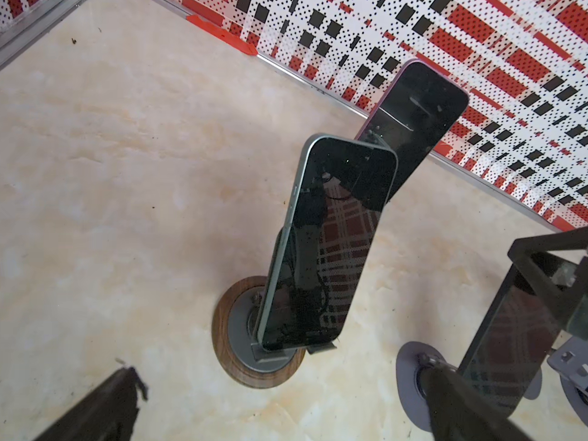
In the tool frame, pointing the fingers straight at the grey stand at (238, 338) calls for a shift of 0.036 m left and 0.126 m down.
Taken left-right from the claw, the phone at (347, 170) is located 0.042 m right.
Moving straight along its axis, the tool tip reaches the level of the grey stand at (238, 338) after 0.134 m.
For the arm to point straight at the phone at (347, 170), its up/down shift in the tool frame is 0.024 m up.
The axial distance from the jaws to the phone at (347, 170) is 0.117 m.
